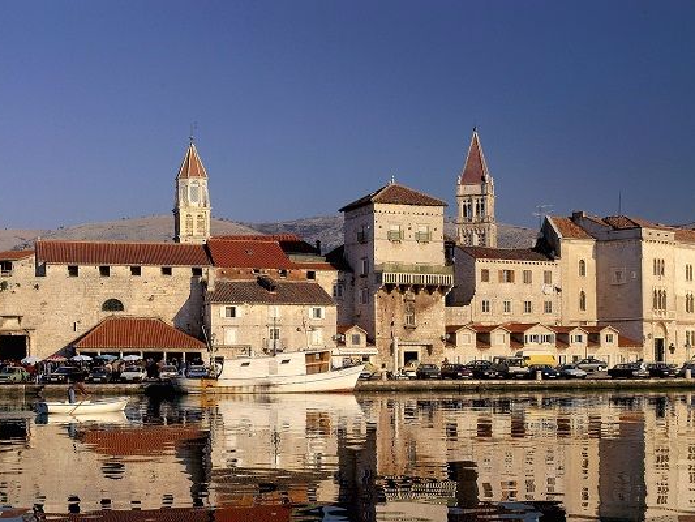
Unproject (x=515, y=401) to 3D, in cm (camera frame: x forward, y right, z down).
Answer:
(6966, 875, 730)

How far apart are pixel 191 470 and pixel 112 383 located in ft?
140

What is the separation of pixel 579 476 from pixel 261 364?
4544 centimetres

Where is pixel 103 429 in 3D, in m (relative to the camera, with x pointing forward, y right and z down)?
(46.70, -8.53, 5.91)

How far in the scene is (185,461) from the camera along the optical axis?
3521 cm

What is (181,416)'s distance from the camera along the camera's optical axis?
2165 inches

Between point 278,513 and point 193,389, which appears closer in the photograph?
point 278,513

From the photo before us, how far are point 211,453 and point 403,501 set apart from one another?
10562mm

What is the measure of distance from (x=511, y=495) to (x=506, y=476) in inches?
127

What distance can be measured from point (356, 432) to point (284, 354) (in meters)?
30.9

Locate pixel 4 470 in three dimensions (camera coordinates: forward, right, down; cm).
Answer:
(3351, -862, 526)

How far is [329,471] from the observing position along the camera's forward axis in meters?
33.2

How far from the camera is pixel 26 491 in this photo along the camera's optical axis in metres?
29.5

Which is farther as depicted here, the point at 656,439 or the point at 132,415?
the point at 132,415

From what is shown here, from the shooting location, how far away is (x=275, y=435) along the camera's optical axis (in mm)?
44353

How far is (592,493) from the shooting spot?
29.2 meters

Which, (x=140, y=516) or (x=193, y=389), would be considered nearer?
(x=140, y=516)

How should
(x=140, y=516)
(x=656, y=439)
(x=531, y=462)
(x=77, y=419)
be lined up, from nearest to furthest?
(x=140, y=516), (x=531, y=462), (x=656, y=439), (x=77, y=419)

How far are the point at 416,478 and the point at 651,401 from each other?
134 feet

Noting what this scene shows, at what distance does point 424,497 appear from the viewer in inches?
1129

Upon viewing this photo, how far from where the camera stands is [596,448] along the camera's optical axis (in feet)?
130

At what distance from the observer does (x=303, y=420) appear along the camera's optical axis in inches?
2039

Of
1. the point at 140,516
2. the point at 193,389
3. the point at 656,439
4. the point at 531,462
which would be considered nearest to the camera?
the point at 140,516
